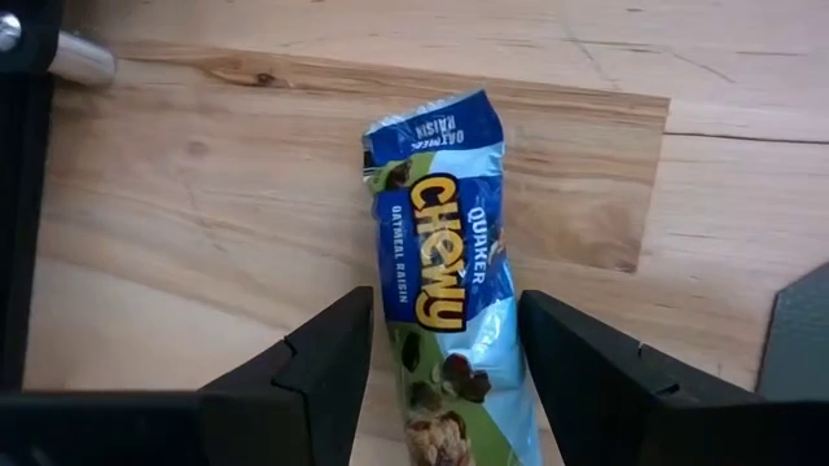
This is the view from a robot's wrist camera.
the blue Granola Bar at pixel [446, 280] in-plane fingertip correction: 0.4cm to the left, 1.4cm up.
